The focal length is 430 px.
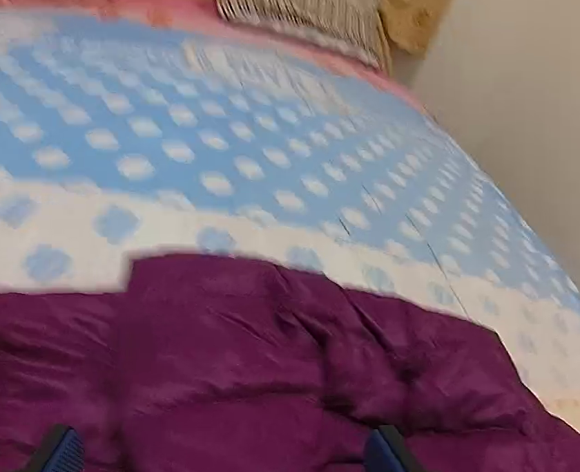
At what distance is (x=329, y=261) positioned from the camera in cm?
34.6

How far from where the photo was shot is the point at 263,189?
397 millimetres

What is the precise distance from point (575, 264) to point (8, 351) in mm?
1675

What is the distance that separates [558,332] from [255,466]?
17.90 inches

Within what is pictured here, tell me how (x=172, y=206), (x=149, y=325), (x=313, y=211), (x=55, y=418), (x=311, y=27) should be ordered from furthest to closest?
(x=311, y=27) → (x=313, y=211) → (x=172, y=206) → (x=149, y=325) → (x=55, y=418)

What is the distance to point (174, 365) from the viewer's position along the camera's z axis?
161mm

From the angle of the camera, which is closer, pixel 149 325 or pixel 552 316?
pixel 149 325

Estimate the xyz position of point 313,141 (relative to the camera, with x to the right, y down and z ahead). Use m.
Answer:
(0.032, -0.123, 0.545)

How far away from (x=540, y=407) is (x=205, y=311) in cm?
29.4

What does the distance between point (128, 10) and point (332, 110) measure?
0.644m

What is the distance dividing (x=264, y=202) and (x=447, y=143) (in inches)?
26.47

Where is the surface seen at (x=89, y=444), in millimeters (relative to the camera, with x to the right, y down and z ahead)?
(-75, 77, 133)

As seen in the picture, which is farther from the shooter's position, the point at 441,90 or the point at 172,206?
the point at 441,90

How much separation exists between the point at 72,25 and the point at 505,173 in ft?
5.610

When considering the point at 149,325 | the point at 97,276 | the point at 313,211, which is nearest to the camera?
the point at 149,325

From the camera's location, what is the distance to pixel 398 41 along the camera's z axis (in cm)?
153.5

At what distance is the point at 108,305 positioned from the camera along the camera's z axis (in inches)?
7.70

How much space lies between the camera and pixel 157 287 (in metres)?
0.193

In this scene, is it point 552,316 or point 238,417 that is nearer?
point 238,417

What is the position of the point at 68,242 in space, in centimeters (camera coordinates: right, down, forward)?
(-14.1, 0.0, 24.8)

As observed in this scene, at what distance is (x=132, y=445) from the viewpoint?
0.135 meters

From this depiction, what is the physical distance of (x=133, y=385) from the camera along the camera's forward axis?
0.502 feet

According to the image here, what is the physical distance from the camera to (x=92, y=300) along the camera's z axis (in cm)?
19.5
